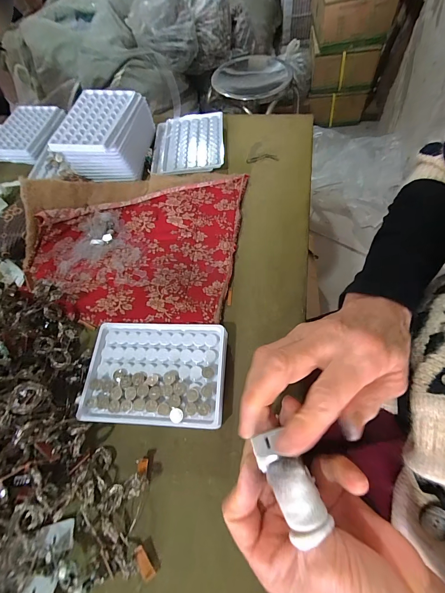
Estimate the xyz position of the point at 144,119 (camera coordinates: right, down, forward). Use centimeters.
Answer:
(-12.0, -27.2, 43.9)

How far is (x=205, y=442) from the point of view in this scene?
260 mm

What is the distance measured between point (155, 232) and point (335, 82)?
1.59m

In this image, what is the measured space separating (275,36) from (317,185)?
62.15 inches

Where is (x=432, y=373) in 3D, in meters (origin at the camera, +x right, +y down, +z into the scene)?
(0.148, 0.055, 0.201)

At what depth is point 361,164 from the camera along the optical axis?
1.21 metres

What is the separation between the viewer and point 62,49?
121.1 cm

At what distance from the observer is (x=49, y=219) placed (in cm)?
36.3

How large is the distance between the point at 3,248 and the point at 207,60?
1.40 meters

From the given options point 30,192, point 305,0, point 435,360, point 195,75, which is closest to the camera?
point 435,360

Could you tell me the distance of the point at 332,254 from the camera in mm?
1182

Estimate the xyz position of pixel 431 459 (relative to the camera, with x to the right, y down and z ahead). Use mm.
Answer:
(132, 103, 179)

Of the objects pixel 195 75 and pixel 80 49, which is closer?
pixel 80 49

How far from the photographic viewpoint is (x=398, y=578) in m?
0.15

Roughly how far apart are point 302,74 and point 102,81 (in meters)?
0.95

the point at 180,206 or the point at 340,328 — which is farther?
the point at 180,206

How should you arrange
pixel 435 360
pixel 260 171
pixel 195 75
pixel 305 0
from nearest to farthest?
1. pixel 435 360
2. pixel 260 171
3. pixel 195 75
4. pixel 305 0

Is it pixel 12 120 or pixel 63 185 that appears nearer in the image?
pixel 63 185

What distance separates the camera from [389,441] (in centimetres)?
26.1

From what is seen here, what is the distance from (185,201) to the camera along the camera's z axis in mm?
379

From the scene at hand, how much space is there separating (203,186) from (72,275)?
0.20 metres

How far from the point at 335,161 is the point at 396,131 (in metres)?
0.26

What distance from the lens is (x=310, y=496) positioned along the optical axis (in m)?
0.16
